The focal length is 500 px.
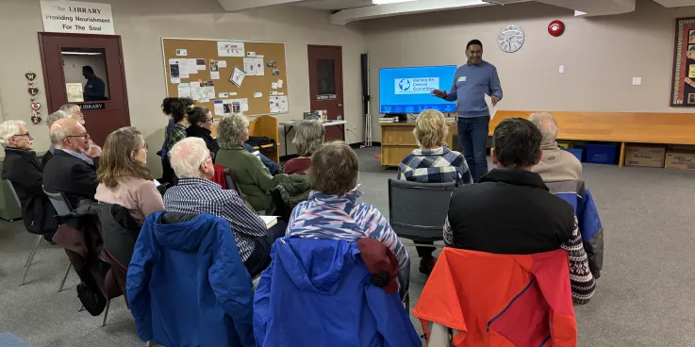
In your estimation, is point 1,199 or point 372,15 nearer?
point 1,199

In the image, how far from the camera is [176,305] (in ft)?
6.73

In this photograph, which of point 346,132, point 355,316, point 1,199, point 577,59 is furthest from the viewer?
point 346,132

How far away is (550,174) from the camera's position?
94.0 inches

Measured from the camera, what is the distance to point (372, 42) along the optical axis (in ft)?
30.8

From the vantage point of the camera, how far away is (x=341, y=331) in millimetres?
1604

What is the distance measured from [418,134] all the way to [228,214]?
1.41 m

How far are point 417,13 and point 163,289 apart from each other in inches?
301

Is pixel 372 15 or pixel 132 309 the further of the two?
pixel 372 15

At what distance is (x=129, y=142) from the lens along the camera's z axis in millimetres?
2512

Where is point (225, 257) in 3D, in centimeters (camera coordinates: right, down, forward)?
(-44, 31, 181)

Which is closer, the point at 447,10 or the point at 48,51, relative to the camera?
the point at 48,51

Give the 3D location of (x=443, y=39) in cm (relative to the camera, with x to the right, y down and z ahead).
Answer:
(165, -231, 857)

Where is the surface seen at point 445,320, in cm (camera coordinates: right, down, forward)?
(31, 46, 156)

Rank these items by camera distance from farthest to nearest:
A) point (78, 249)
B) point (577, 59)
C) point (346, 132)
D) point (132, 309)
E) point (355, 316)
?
point (346, 132)
point (577, 59)
point (78, 249)
point (132, 309)
point (355, 316)

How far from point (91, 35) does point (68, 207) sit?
3.58 m

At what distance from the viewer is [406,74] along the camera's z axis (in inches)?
286

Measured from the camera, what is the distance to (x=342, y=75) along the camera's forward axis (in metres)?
9.07

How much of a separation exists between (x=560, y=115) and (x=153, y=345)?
23.0ft

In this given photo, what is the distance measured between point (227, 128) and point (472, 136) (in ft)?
9.29

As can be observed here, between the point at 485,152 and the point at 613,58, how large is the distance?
3.62m

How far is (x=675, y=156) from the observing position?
675 centimetres

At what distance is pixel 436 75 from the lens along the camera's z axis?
7020 millimetres
